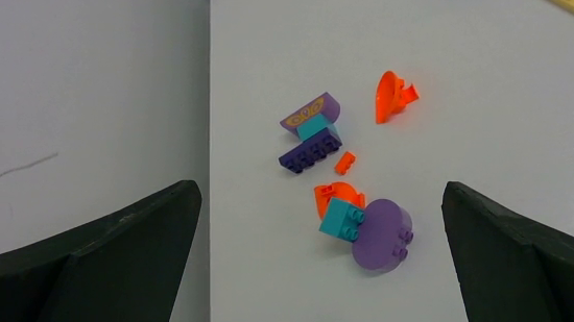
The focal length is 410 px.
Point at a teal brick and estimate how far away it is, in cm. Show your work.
Location: (342, 220)
Edges: (336, 236), (349, 203)
Size in the image = √((349 − 336)² + (236 − 203)²) = 35 px
Physical size ≈ 3.0 cm
Distance = focal length × physical size ÷ size in the image = 410 × 3.0 ÷ 35 = 35.1 cm
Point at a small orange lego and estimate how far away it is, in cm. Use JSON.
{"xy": [392, 97], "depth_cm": 42.4}
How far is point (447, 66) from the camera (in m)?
0.423
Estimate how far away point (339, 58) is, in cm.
49.1
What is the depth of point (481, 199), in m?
0.121
